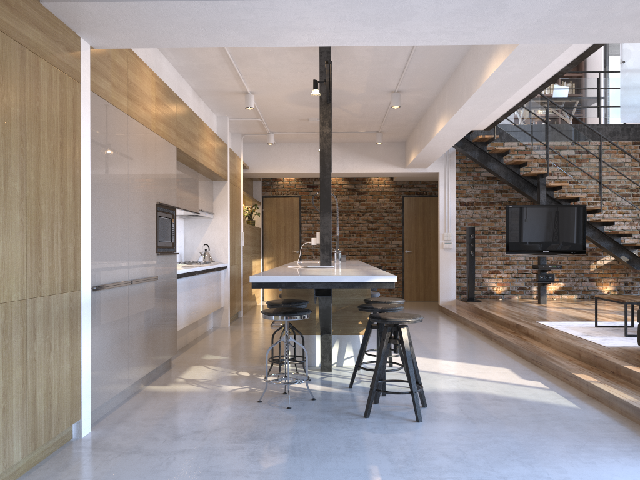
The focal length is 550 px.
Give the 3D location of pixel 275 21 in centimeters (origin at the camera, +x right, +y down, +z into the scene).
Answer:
(-23, -119, 291)

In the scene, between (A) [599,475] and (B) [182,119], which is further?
(B) [182,119]

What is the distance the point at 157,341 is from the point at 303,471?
222 cm

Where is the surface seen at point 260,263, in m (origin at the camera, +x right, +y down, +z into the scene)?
(-1.18, 0.29, 10.96)

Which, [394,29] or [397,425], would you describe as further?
[397,425]

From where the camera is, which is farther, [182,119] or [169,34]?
[182,119]

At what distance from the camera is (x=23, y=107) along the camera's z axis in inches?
99.6

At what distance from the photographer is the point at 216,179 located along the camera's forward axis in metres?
7.34

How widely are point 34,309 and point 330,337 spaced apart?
2639 mm

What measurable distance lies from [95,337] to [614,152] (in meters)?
8.97

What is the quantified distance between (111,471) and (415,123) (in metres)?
6.52

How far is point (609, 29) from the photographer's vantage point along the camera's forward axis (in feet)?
9.90

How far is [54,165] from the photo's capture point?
9.23 ft

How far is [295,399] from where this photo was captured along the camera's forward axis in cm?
391

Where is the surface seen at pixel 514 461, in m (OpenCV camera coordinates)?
(0.97, 1.06, 2.75)

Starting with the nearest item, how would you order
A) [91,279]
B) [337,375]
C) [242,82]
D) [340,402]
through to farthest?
1. [91,279]
2. [340,402]
3. [337,375]
4. [242,82]

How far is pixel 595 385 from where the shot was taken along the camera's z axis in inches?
152

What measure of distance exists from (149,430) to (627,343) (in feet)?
13.5

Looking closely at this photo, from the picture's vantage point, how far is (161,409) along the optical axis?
12.1 feet

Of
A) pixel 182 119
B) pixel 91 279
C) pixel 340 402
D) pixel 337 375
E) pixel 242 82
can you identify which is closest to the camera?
pixel 91 279

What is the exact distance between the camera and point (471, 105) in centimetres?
530

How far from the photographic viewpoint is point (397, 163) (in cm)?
941

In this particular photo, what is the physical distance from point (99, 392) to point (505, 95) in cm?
407
